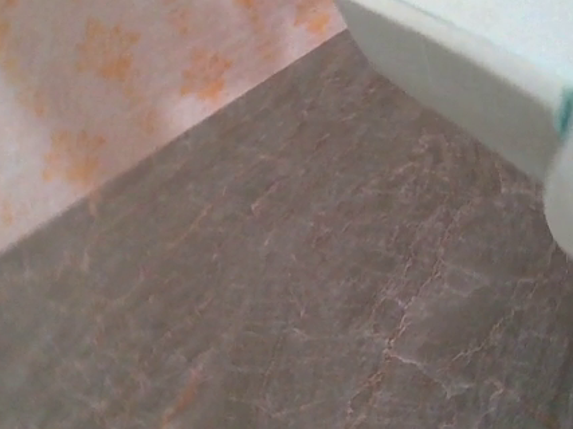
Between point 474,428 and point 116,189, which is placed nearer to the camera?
point 474,428

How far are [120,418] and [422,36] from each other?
0.263 metres

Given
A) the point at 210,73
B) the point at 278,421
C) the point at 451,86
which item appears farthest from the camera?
the point at 210,73

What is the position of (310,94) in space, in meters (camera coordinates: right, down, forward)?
(0.024, -0.114, 0.513)

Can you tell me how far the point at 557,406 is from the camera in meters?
0.236

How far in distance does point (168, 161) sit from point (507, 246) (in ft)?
1.014

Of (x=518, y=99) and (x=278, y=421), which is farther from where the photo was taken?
(x=278, y=421)

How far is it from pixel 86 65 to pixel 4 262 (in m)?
0.175

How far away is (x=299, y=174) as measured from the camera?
1.392ft

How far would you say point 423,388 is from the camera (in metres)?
0.263

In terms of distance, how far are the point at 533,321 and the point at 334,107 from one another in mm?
276

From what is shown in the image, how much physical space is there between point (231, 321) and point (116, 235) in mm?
151

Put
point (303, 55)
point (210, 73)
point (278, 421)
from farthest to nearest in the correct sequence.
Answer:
point (303, 55) > point (210, 73) > point (278, 421)

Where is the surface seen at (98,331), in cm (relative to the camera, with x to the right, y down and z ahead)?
(-12.5, 7.9, 35.8)

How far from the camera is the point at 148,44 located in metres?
0.474

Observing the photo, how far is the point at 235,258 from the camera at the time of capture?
374 mm

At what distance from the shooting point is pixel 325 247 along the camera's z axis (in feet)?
1.172

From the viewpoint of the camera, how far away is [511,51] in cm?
12.8

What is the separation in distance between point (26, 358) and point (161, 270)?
10.5 cm

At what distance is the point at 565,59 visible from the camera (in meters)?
0.119

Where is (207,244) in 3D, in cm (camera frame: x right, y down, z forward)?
(-5.8, 2.3, 39.3)

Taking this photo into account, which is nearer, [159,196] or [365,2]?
[365,2]

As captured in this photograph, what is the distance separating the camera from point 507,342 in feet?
0.878
